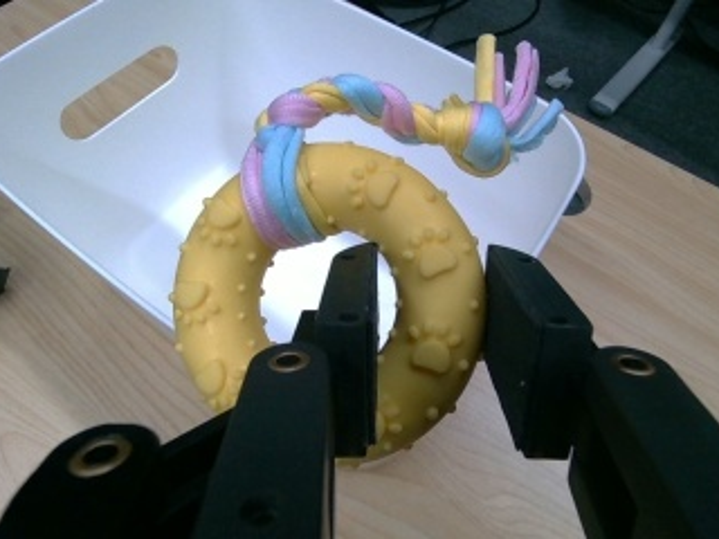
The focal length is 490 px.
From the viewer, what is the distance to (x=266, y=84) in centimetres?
35.5

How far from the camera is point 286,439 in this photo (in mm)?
57

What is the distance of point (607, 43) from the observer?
4.685 feet

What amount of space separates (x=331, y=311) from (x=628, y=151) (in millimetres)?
414

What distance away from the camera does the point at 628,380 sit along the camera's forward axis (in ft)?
0.21

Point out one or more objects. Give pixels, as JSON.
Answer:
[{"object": "yellow ring", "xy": [430, 284]}]

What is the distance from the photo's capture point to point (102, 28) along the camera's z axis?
27.5 centimetres

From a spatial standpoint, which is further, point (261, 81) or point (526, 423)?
point (261, 81)

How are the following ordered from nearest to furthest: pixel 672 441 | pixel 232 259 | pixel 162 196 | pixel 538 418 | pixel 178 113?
1. pixel 672 441
2. pixel 538 418
3. pixel 232 259
4. pixel 178 113
5. pixel 162 196

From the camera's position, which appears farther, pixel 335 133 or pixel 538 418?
pixel 335 133

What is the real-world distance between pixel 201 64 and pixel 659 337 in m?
0.36

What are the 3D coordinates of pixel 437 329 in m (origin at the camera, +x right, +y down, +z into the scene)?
(0.015, 0.011, 0.090)

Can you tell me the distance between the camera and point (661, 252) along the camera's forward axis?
353mm

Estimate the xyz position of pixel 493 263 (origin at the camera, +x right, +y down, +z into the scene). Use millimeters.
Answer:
(26, -1, 93)

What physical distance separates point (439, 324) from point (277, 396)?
0.121 feet

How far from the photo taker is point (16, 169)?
0.27 m

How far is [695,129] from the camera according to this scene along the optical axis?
1271 millimetres

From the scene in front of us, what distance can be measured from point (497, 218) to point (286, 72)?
176 millimetres
